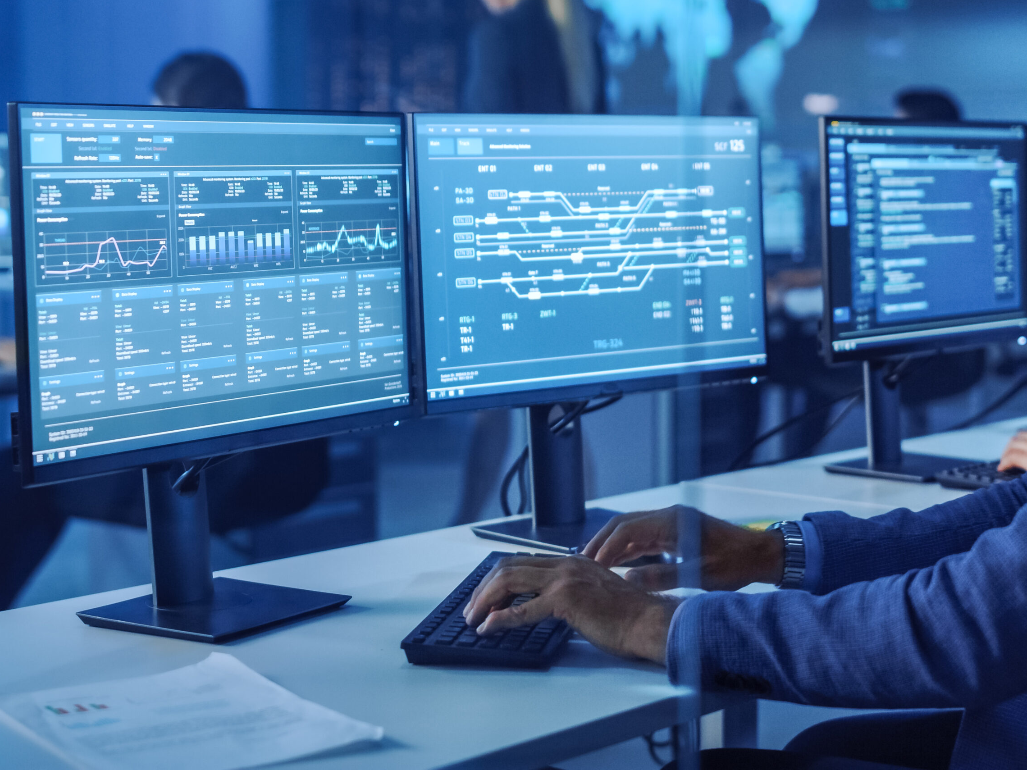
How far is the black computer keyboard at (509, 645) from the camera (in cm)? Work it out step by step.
Opposite edges: (408, 634), (571, 634)
Real size ≈ 14.4 cm
Size in the image = 571 − 408 = 163 px
Focal length ≈ 1400 px
Depth = focal length × real size ÷ size in the image = 1400 × 14.4 ÷ 163 = 123.7 cm
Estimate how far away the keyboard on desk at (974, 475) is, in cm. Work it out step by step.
Opposite edges: (938, 483), (1019, 469)
Real size ≈ 11.6 cm
Size in the image = √((1019 − 938)² + (483 − 469)²) = 82 px
Depth = focal length × real size ÷ size in the image = 1400 × 11.6 ÷ 82 = 198.0 cm
